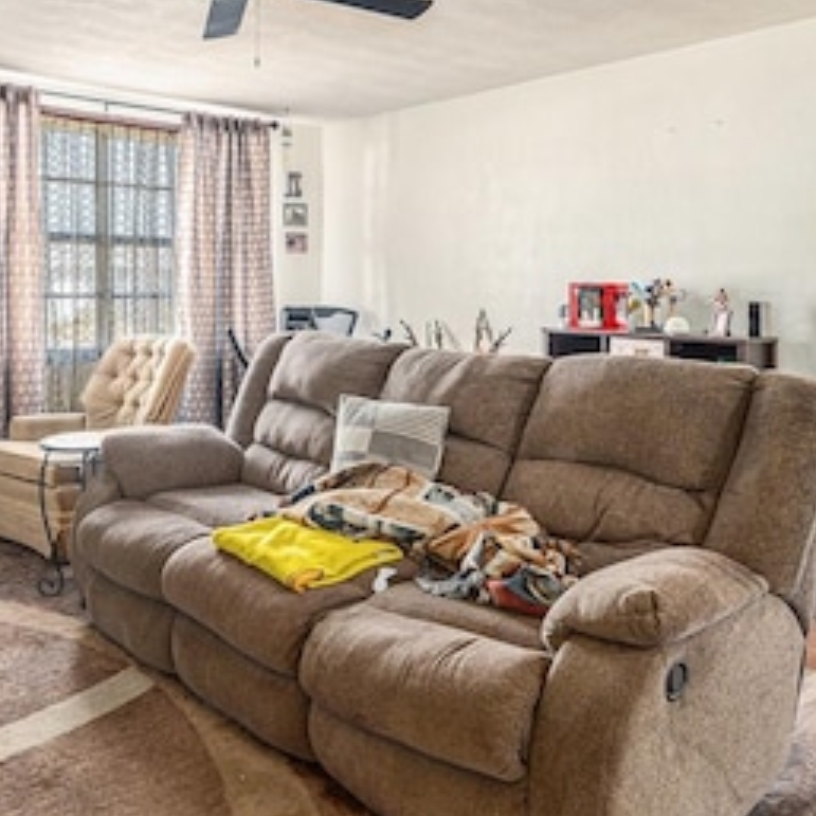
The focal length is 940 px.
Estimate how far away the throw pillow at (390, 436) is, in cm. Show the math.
Opposite edges: (333, 433), (444, 446)
True size ≈ 36.1 cm
Size in the image = √((444 - 333)² + (446 - 433)²) = 112 px
Distance = focal length · true size / size in the image = 940 · 36.1 / 112 = 303.0 cm
